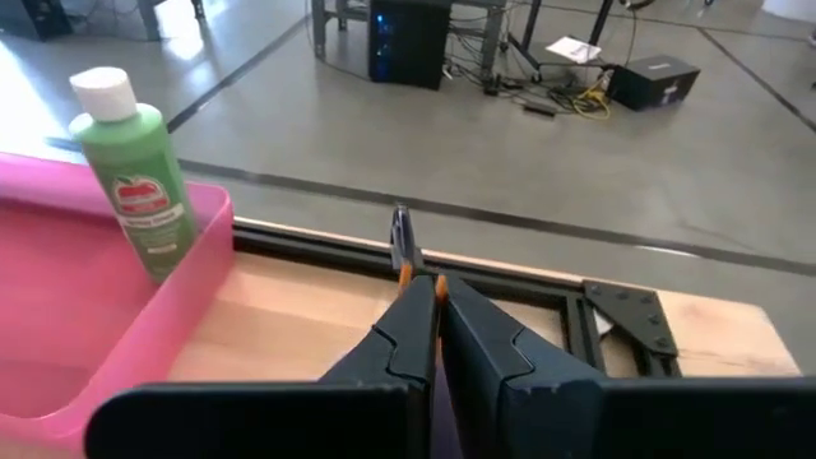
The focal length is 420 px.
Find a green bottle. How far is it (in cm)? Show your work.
Location: (134, 179)
Endpoints: (102, 187), (172, 150)
Size in pixels = √((172 − 102)² + (187 − 150)²) = 79 px
Actual size ≈ 4.8 cm
Depth = focal length × actual size ÷ size in pixels = 420 × 4.8 ÷ 79 = 25.5 cm
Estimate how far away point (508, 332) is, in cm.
7.4
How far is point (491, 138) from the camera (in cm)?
223.2
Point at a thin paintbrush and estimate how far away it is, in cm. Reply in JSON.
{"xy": [400, 242], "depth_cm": 34.7}
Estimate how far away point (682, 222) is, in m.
1.823
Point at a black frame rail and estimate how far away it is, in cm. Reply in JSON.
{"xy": [508, 283], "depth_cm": 34.4}
